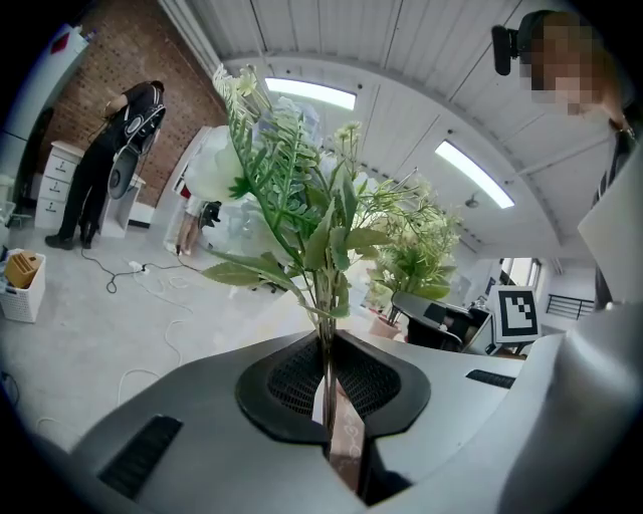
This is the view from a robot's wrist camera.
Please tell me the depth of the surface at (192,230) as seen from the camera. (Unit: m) around 1.831 m
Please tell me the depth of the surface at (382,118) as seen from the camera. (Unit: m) around 1.543 m
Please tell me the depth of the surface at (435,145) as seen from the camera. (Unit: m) around 1.468 m
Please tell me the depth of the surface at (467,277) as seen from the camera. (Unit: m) around 2.567 m
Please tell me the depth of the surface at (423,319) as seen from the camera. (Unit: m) around 0.172 m
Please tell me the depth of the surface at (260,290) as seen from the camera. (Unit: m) around 2.315 m
